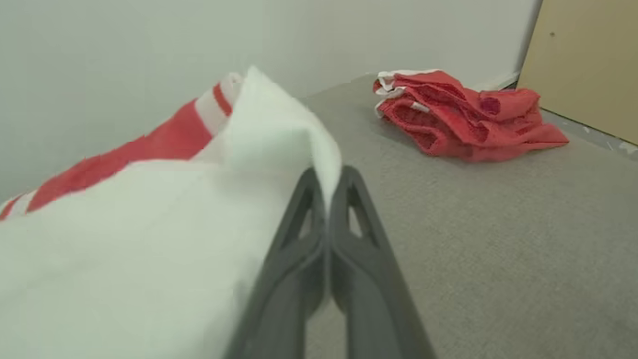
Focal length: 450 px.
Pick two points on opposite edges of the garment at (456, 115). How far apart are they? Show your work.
True size ≈ 20.2 cm
Edges: (378, 103), (563, 133)
Size in the image = √((563 − 378)² + (133 − 103)²) = 187 px
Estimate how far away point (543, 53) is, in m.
1.23
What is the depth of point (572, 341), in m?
0.27
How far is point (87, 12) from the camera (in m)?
0.44
